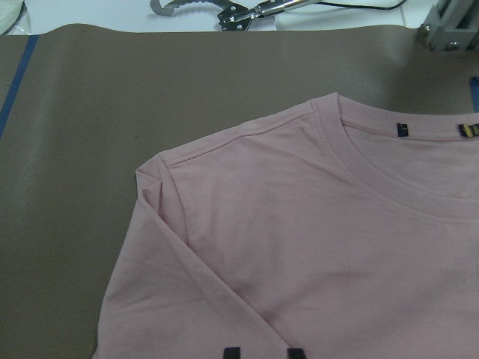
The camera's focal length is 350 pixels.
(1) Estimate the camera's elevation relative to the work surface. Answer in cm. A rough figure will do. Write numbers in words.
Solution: Twenty-four centimetres
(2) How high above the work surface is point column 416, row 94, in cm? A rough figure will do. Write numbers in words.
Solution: Zero centimetres
